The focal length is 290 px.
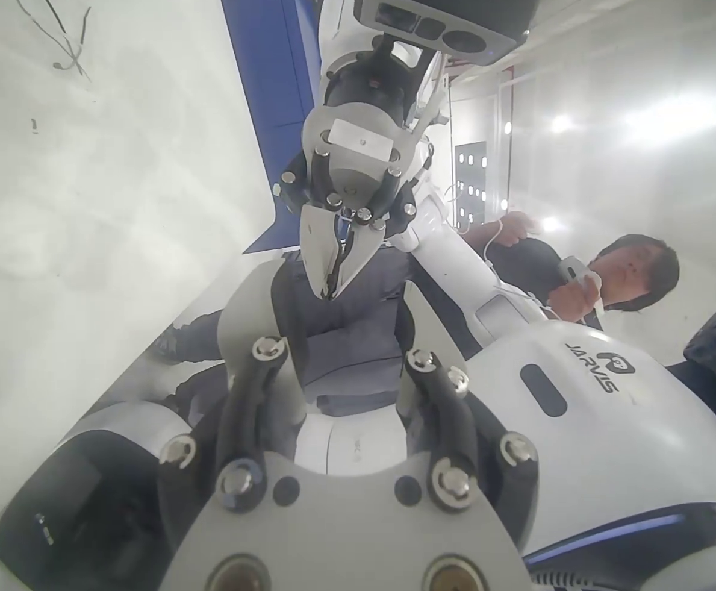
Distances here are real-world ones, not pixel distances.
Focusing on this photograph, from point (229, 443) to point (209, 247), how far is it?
1.350 ft

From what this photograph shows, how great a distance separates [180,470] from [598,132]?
5.951m

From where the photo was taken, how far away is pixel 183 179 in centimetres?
37.3

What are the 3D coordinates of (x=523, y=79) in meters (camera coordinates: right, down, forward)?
(3.245, -4.215, 5.349)

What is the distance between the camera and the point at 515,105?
5652 mm

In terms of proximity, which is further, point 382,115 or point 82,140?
point 82,140

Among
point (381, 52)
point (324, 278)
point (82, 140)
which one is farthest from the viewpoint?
point (82, 140)

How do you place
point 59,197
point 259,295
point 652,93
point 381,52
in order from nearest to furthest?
point 259,295, point 381,52, point 59,197, point 652,93

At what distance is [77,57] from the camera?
8.94 inches

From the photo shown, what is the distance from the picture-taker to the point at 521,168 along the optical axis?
5.725 meters

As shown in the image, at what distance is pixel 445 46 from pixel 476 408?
144mm

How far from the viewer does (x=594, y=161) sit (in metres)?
4.223

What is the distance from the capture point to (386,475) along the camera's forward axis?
0.062 m

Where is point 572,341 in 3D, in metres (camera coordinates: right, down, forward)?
(0.249, 0.054, 0.330)

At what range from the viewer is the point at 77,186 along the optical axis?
22.9cm

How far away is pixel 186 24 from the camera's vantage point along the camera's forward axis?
40.4cm

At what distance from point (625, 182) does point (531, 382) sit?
5294 mm

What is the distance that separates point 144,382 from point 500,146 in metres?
7.364

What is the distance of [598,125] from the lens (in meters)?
4.050

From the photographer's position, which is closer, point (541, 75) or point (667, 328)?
point (667, 328)

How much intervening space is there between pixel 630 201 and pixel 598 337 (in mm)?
5145

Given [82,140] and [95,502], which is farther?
[95,502]

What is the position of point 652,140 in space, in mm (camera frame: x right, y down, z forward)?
(3830, -2004, 3420)
